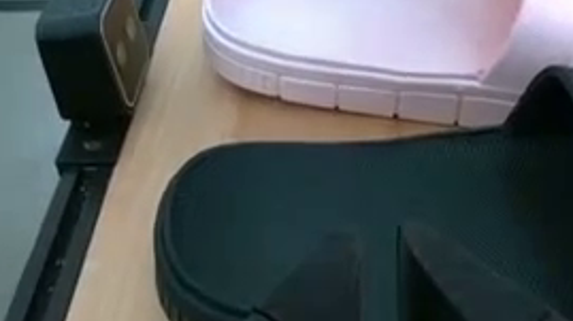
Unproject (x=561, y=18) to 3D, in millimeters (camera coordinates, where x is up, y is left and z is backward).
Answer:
(53, -101, -248)

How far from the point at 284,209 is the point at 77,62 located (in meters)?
0.106

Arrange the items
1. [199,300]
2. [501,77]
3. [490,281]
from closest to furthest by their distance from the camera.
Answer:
1. [490,281]
2. [199,300]
3. [501,77]

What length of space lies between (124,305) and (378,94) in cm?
12.7

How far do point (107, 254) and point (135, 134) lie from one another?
0.062 metres

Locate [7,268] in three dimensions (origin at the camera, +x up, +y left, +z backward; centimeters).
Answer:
(-20.3, 52.4, -131.3)

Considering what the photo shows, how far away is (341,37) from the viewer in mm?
295

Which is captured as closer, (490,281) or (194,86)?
(490,281)

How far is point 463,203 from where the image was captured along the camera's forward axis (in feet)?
0.708

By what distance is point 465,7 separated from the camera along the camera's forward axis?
0.300 m

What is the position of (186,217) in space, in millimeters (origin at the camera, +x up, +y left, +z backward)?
(-17, 30, -207)

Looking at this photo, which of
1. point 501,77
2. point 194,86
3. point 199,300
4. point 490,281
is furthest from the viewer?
point 194,86

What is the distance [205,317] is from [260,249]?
0.087 ft

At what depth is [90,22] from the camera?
0.840 ft

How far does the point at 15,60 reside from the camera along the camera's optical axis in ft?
5.933

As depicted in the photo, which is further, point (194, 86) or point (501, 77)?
point (194, 86)

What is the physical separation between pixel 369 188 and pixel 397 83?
2.63 inches

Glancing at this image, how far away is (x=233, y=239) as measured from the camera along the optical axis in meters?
0.205

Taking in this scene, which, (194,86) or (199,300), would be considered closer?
(199,300)

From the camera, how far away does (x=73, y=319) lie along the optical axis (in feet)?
0.731

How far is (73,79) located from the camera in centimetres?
26.7

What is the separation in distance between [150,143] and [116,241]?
0.168 ft

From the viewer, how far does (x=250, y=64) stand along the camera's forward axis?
289 mm
